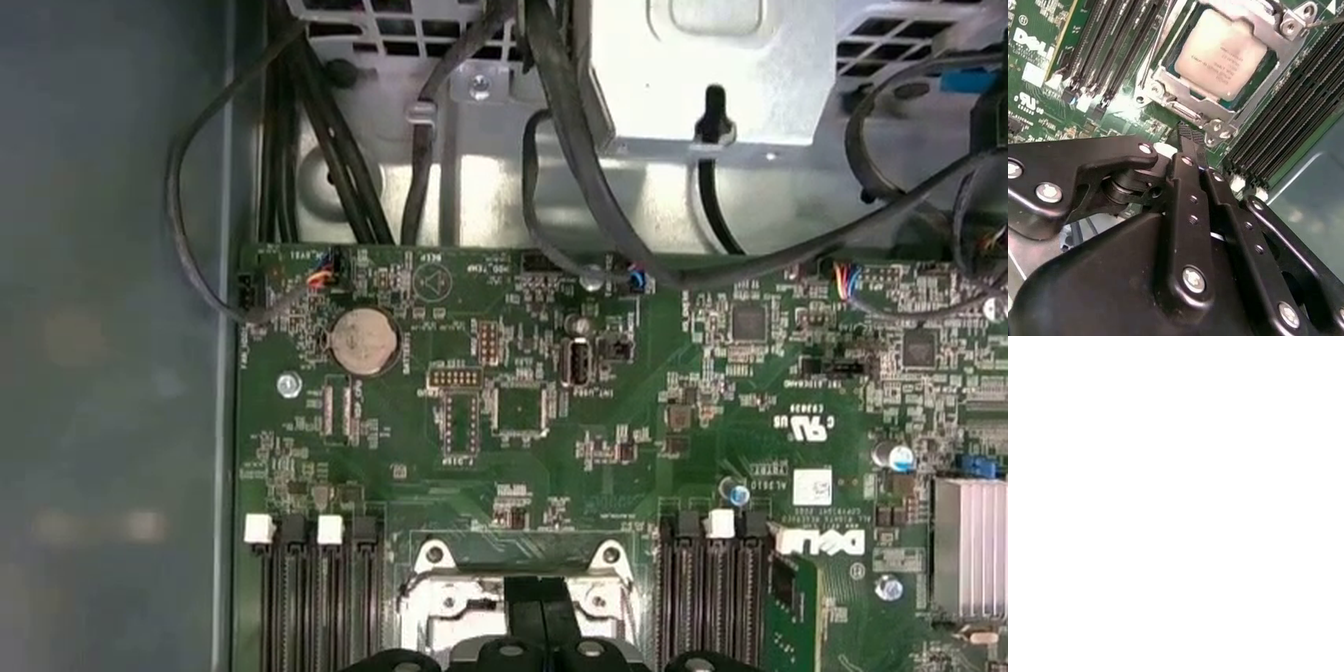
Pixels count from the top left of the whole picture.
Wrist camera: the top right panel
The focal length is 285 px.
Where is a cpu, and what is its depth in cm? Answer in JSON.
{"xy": [1224, 53], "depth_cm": 16.2}
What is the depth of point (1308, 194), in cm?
18.3
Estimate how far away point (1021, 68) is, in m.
0.179
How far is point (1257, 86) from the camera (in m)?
0.177
